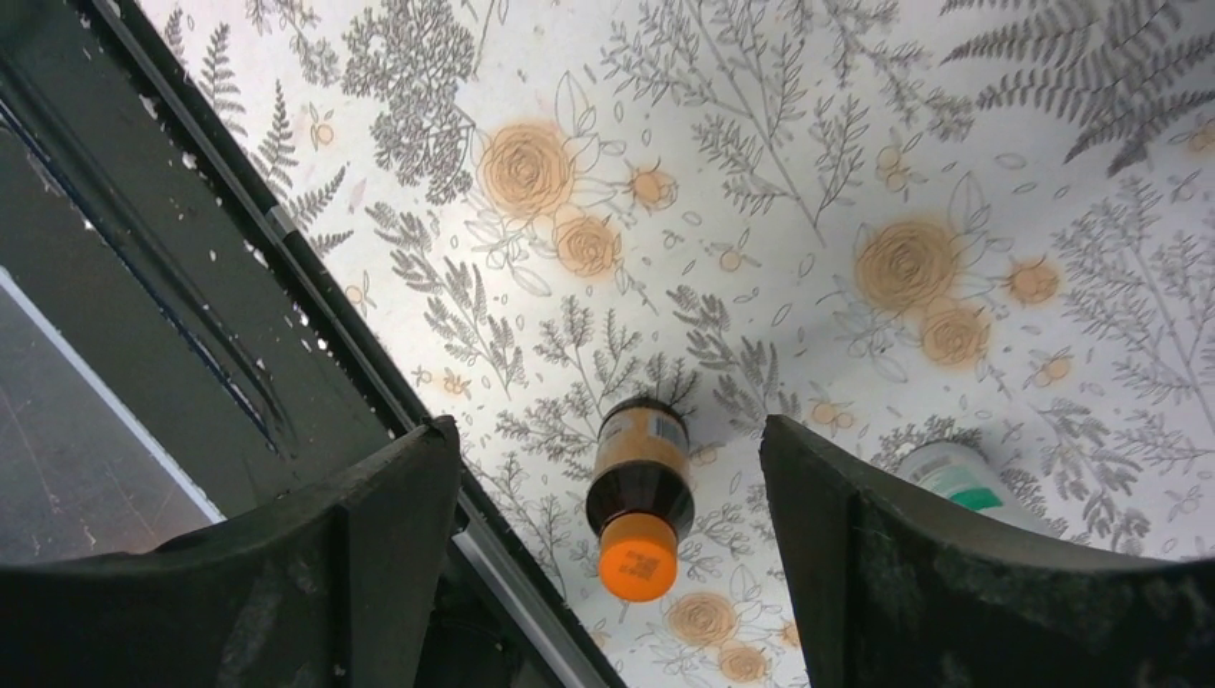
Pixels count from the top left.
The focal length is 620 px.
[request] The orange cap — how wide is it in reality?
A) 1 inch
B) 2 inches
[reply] A)
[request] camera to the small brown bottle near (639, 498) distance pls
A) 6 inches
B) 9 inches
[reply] B)
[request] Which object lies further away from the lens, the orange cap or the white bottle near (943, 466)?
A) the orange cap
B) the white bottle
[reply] B)
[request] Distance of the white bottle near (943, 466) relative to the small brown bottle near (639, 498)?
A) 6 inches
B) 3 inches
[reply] A)
